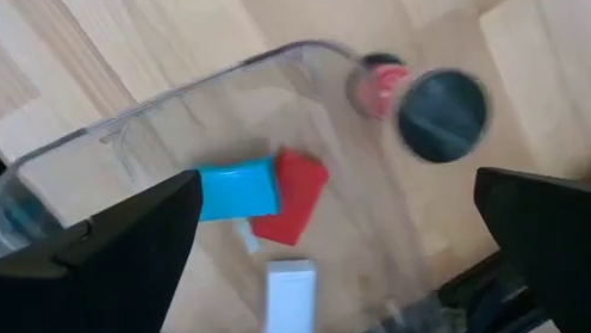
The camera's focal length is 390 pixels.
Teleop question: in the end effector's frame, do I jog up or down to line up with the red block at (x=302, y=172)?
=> down
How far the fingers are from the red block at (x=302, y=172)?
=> 6.2 inches
